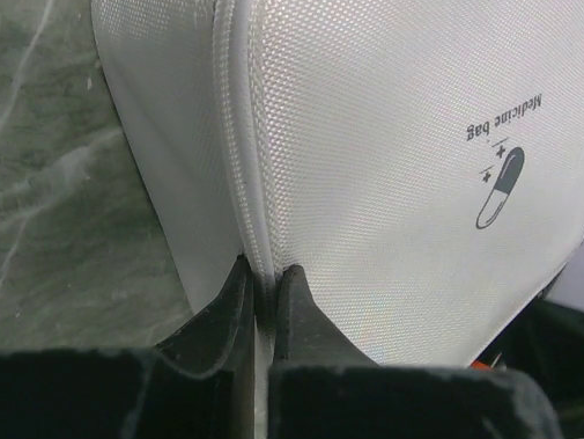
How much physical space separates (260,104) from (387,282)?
0.09 meters

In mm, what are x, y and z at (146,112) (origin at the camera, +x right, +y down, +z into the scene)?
(-50, -36, 154)

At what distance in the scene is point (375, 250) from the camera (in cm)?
16.1

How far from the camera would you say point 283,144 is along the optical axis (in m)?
0.12

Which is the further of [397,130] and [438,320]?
[438,320]

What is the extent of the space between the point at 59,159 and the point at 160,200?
0.132 ft

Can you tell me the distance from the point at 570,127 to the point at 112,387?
25.8 centimetres

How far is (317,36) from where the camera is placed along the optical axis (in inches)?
4.54

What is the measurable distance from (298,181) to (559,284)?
28.49 inches

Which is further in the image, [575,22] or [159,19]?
[575,22]

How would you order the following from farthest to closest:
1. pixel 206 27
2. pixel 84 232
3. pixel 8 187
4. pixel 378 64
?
pixel 84 232 → pixel 8 187 → pixel 378 64 → pixel 206 27

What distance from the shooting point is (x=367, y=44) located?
127 millimetres

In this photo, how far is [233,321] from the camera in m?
0.09

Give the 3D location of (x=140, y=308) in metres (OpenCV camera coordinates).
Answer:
(-0.070, 0.041, 0.209)

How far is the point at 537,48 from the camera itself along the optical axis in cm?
18.3

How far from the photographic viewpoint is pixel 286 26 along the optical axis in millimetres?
109

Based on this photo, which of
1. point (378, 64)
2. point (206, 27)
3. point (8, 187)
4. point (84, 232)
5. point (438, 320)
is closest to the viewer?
point (206, 27)

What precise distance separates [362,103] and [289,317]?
0.229 feet

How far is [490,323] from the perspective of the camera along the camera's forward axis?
250 mm

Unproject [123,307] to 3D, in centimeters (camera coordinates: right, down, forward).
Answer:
(-7.6, 3.9, 20.3)

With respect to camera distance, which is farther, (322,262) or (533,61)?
(533,61)

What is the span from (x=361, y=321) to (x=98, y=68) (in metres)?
0.13

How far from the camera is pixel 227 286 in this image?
117mm
